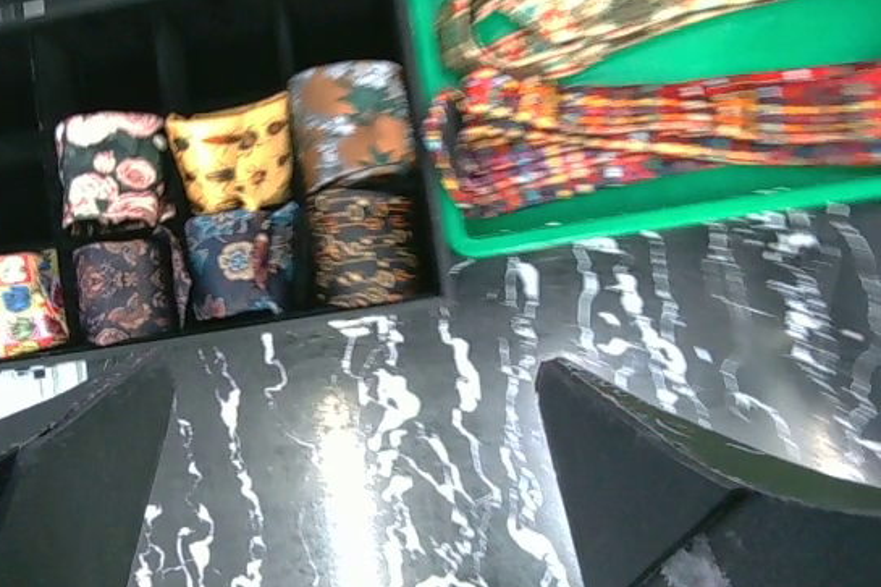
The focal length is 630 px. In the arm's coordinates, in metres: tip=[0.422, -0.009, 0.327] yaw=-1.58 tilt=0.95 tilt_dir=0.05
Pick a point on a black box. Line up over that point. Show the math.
Black box: at (154, 29)
Spot straight below the gripper: (398, 348)
Offset right in the picture ≈ -0.170 m
Offset up in the picture ≈ 0.220 m
Picture right, in the arm's axes = (cos(yaw), sin(yaw)) = (cos(-1.58), sin(-1.58)) = (-0.009, -1.000)
Picture up, in the arm's axes = (-sin(yaw), cos(yaw)) = (1.000, -0.009)
Move = offset right * picture right + offset up * picture up = -0.170 * (-0.009, -1.000) + 0.220 * (1.000, -0.009) = (0.222, 0.168) m
Goal = tip + move = (0.422, -0.009) + (0.222, 0.168) = (0.644, 0.159) m
Length of the move = sqrt(0.222^2 + 0.168^2) = 0.278 m
Already lined up (within 0.02 m)? 0.278 >= 0.02, so no
